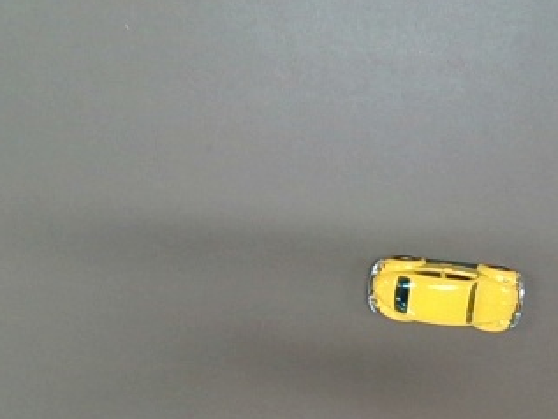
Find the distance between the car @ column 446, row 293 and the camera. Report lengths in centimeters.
46.6
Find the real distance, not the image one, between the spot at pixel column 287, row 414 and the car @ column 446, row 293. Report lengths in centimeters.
16.2
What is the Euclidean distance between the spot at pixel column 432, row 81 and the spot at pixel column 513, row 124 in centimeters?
6.6
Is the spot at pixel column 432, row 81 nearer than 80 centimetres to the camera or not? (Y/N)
Y
